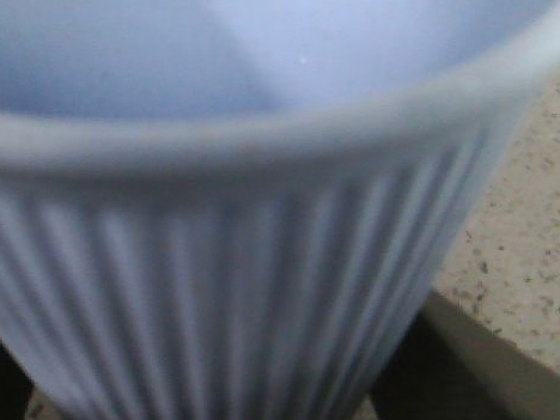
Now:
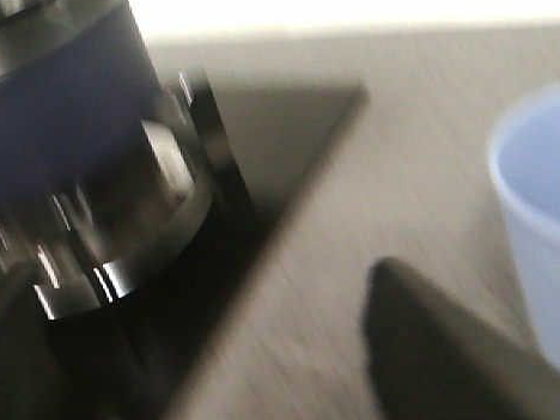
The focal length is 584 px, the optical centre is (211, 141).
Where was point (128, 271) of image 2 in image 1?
out of view
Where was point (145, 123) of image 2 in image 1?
out of view
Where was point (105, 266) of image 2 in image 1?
out of view
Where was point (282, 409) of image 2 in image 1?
out of view
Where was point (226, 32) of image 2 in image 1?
out of view
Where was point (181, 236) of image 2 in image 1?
out of view
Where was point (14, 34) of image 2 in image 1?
out of view
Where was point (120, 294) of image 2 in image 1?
out of view
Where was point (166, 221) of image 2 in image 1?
out of view
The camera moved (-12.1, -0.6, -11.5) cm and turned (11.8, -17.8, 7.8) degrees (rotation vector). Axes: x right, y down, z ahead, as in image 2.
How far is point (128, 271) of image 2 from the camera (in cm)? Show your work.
In image 1: out of view, so can't triangulate
Depth ≈ 35.2 cm
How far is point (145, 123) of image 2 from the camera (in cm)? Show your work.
In image 1: out of view, so can't triangulate
Depth ≈ 35.6 cm
